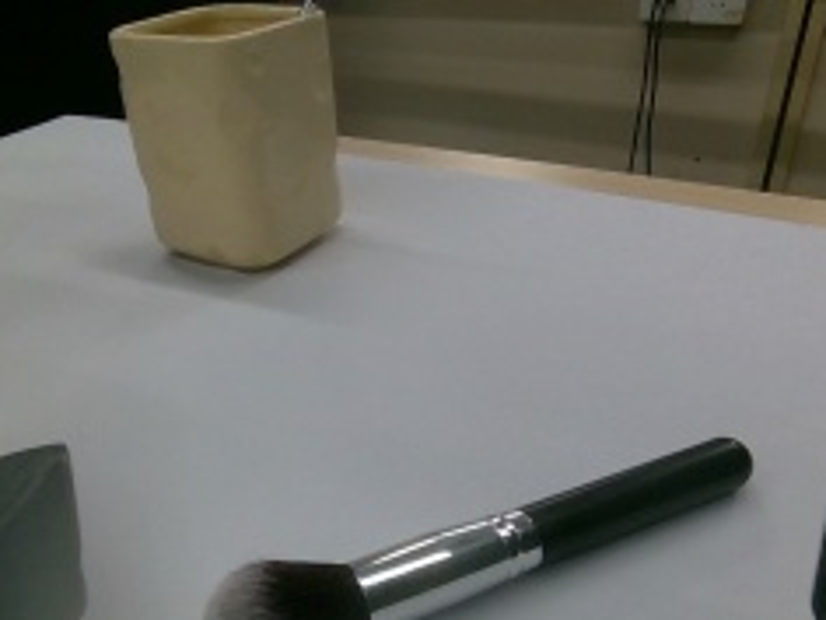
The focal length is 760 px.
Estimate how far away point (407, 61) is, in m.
1.587
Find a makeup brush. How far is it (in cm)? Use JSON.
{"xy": [292, 618], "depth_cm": 17.6}
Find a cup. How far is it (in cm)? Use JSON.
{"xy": [225, 64], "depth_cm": 31.6}
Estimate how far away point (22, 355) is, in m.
0.324
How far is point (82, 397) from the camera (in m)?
0.296
